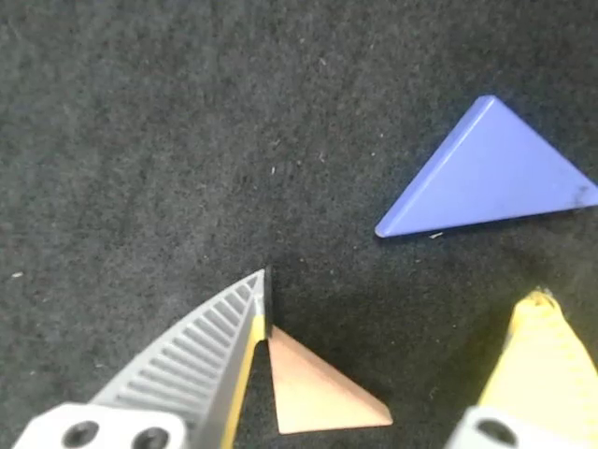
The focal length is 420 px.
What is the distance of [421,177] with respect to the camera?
110mm

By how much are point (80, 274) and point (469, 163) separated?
0.109m

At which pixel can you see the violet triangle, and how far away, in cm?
[486,172], 10.8 cm

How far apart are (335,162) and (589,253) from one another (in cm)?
8.1

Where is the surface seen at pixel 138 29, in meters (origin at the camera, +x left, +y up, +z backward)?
(0.038, 0.048, -0.109)

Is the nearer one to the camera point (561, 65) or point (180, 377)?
point (180, 377)

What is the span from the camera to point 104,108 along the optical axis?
0.112m

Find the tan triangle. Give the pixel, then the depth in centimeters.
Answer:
[318, 398], 11.6 centimeters

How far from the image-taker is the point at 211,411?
80 millimetres

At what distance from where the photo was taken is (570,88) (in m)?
0.116

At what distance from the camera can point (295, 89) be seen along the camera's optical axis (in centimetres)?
11.1

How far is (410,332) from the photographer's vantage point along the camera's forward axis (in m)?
0.126

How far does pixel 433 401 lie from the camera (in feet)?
0.425

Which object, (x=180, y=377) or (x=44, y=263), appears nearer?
(x=180, y=377)

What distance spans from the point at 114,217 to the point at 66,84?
3.6cm

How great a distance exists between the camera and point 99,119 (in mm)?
112

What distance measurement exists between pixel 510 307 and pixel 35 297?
13.9 cm

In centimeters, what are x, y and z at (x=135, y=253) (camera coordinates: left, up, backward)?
(4.3, -1.0, -12.0)
